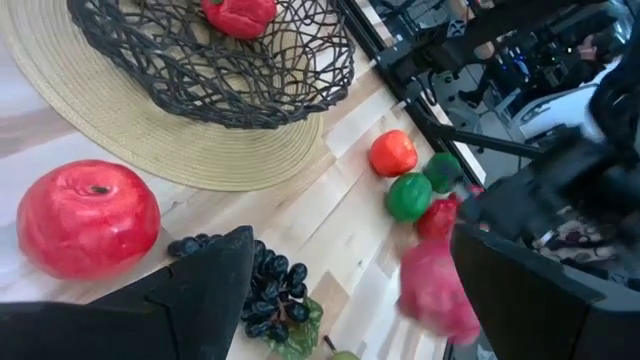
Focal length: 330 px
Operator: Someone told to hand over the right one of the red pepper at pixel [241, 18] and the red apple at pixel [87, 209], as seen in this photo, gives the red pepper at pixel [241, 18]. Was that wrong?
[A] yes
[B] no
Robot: [B]
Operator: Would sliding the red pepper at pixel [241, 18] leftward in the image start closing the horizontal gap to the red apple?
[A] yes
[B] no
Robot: [A]
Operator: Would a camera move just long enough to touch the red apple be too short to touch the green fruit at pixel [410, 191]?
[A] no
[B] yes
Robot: [B]
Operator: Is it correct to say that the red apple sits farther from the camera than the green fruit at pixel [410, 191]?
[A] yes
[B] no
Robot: [B]
